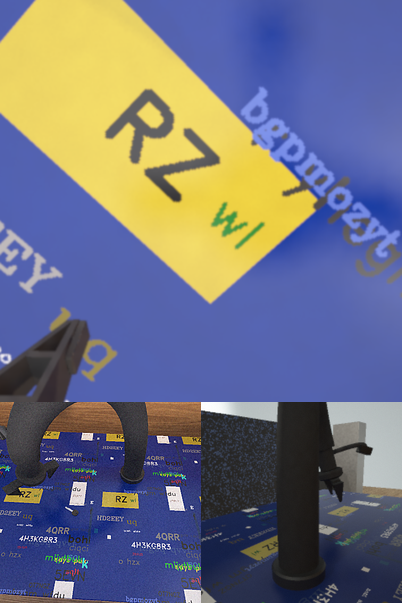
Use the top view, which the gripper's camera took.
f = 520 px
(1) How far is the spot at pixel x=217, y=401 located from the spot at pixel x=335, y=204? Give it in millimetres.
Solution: 103 millimetres
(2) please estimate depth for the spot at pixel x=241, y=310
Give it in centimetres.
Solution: 21.5 centimetres
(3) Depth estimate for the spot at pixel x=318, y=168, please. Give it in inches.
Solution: 7.6 inches
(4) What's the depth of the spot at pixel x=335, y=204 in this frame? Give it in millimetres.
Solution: 196 millimetres
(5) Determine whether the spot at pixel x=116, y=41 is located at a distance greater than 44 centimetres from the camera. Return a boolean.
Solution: false
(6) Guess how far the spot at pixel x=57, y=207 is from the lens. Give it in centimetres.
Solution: 21.1 centimetres
